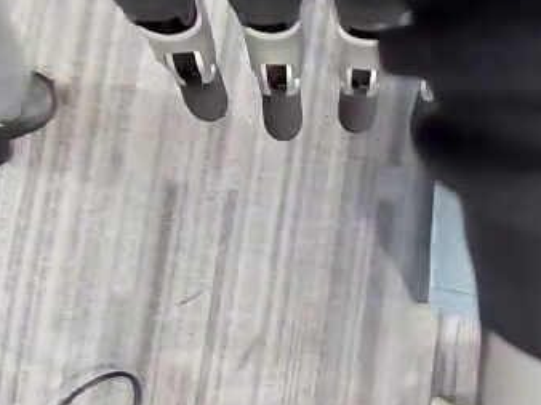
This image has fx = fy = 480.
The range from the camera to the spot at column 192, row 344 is 58.8 centimeters.
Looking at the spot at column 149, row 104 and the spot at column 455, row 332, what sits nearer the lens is the spot at column 149, row 104.
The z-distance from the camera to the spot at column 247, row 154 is 60.5 centimeters.
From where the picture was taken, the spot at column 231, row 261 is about 59.9 centimeters away.
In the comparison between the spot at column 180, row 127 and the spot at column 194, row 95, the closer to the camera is the spot at column 194, row 95.
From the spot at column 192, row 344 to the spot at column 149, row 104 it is 28.4 centimeters.
